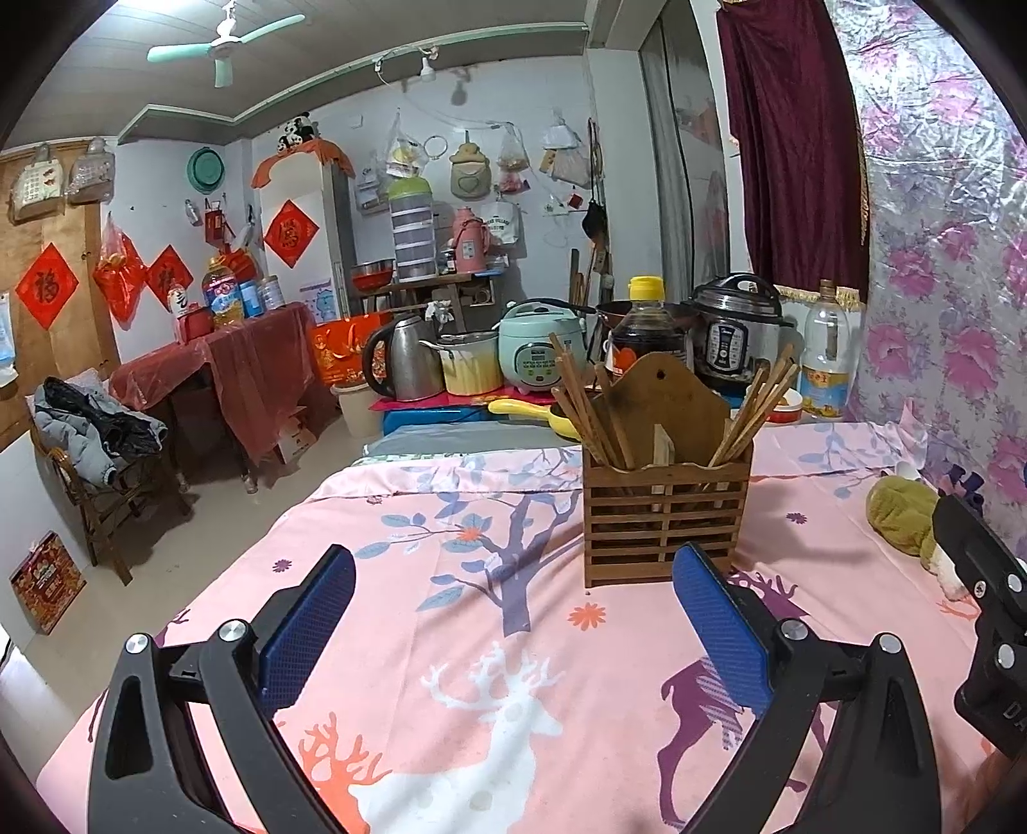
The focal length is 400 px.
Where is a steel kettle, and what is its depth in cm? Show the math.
Position in the image: (411, 366)
Endpoints: (392, 321), (409, 401)
Apparent span = √((409 - 392)² + (401 - 321)²) = 82 px
Physical span ≈ 21.6 cm
Depth = focal length × physical span / apparent span = 400 × 21.6 / 82 = 105.4 cm
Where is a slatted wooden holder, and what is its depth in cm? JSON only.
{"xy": [636, 531], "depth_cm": 31.6}
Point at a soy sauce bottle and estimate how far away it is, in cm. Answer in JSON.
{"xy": [647, 328], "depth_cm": 33.7}
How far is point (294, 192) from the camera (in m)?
1.775
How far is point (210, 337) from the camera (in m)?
1.177
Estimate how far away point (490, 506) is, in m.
0.484
